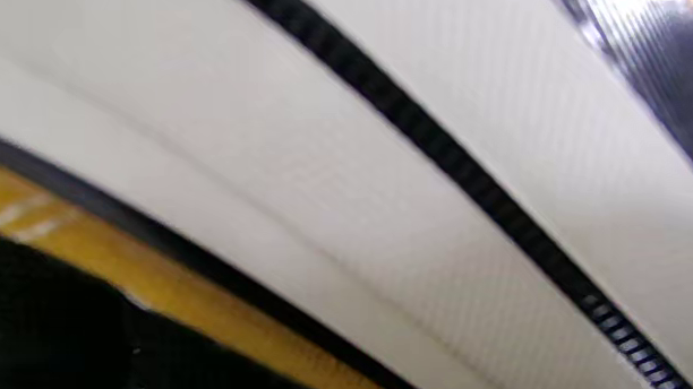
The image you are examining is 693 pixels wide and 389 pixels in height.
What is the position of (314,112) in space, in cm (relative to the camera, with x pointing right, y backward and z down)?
(-0.3, -5.4, -0.7)

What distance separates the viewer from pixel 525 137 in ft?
0.184

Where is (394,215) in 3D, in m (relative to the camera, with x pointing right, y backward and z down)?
(0.005, -0.057, 0.002)

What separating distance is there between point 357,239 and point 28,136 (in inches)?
1.16

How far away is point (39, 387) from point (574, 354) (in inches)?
2.89

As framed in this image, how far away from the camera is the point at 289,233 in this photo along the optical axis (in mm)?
58

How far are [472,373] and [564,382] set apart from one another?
0.39 inches

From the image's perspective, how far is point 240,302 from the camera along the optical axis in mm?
60

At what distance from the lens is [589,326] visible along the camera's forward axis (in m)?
0.062

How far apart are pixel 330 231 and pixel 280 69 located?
15 mm

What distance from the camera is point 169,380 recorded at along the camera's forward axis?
7.5 cm

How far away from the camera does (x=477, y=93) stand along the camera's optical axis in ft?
0.178

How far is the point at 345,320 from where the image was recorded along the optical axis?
6.1 centimetres

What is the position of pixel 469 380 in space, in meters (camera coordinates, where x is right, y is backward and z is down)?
(0.013, -0.064, 0.020)

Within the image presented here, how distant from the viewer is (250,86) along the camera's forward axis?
5.3 centimetres

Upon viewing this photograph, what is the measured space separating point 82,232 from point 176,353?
2.5 centimetres

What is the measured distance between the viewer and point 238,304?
0.196 ft
